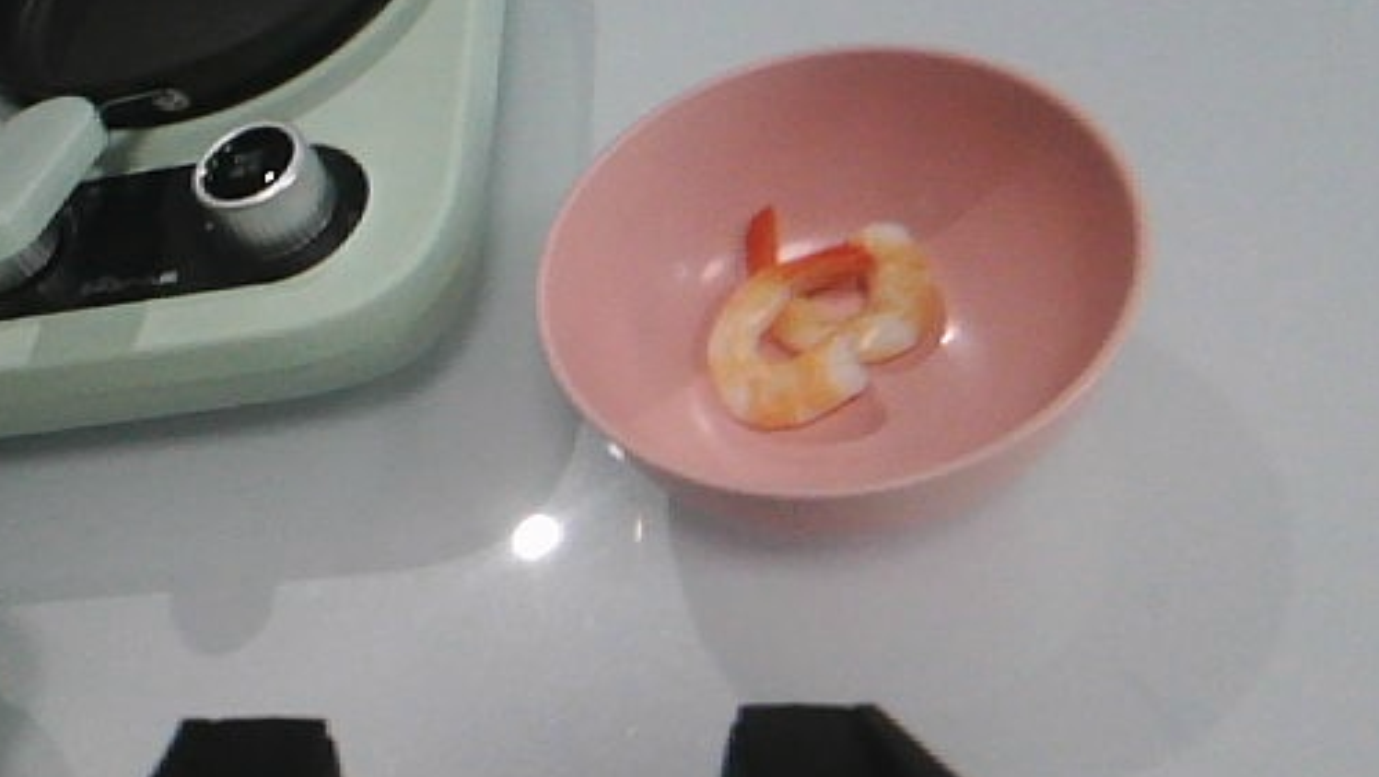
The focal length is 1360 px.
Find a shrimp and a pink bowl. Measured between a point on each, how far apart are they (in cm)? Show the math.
Shrimp: pixel (772, 391), depth ≈ 34.0 cm
Pink bowl: pixel (943, 145), depth ≈ 33.6 cm
Offset in the image plane ≈ 7.3 cm
Depth offset = 34.0 - 33.6 = 0.4 cm
Total distance = sqrt(offset in the image plane^2 + depth offset^2) = sqrt(7.3^2 + 0.4^2) = 7.3 cm
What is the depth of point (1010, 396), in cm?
32.1
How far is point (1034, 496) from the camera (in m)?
0.320
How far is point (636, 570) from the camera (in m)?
0.340
